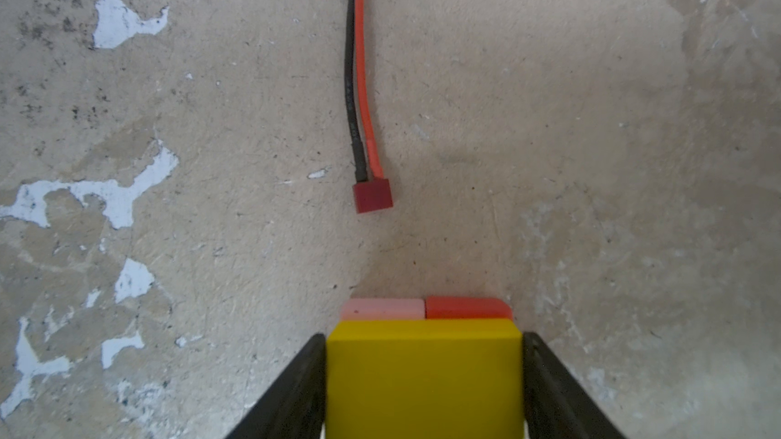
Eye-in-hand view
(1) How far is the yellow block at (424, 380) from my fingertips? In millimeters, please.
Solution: 8 millimeters.
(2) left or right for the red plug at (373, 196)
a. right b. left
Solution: b.
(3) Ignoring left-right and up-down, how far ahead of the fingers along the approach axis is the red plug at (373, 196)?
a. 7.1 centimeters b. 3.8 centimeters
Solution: b.
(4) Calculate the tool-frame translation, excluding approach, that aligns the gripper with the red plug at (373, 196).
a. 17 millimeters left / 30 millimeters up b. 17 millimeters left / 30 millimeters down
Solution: a.
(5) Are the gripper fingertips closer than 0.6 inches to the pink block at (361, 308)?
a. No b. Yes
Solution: a.
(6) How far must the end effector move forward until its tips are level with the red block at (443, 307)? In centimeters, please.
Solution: 1.7 centimeters.
